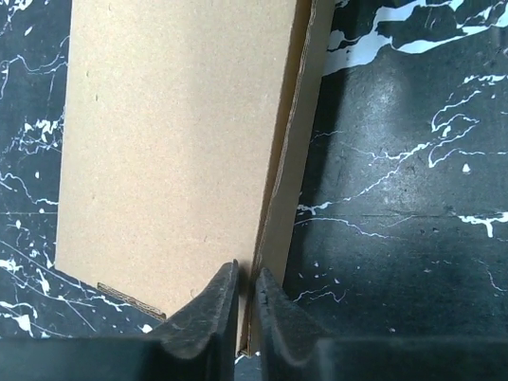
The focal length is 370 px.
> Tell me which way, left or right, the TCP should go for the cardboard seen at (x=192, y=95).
left
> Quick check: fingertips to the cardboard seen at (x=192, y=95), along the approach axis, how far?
66 mm
